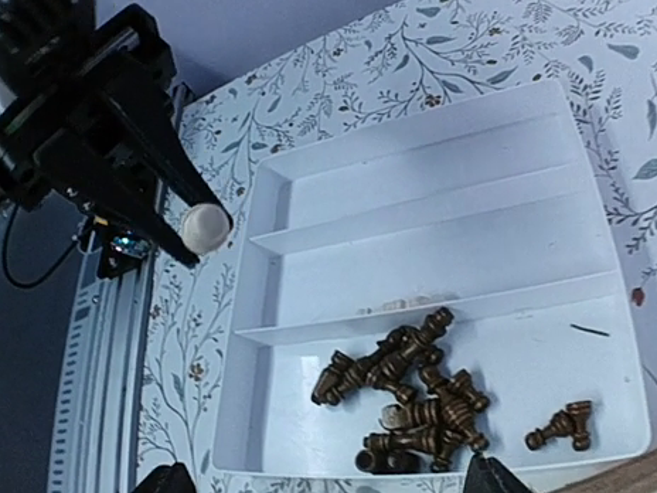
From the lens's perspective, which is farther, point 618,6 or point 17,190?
point 618,6

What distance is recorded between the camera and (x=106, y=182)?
176 mm

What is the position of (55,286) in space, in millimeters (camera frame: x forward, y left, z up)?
(563, 357, -54)

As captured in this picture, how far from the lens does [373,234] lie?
0.369 meters

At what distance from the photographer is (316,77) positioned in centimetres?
51.7

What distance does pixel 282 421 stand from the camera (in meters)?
0.325

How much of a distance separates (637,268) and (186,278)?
380 millimetres

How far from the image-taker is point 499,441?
0.253 meters

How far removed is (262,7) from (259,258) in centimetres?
37.8

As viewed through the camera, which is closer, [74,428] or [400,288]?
[400,288]

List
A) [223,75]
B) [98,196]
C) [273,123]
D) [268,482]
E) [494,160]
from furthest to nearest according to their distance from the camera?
[223,75], [273,123], [494,160], [268,482], [98,196]

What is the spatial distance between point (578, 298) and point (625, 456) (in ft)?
0.348

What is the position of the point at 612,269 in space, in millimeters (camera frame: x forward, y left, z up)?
(249, -165, -14)

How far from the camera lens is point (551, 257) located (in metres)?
0.294

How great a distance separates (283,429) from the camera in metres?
0.321

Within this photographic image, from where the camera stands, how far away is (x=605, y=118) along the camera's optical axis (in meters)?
0.323

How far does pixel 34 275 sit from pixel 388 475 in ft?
1.933

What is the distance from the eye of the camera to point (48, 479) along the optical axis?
0.402 meters

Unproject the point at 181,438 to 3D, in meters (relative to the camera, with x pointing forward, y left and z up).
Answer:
(0.358, 0.118, -0.156)

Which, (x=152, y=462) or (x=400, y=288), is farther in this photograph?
(x=152, y=462)

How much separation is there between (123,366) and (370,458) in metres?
0.281

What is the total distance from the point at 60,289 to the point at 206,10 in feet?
1.356

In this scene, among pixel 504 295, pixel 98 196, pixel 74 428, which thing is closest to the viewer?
pixel 98 196
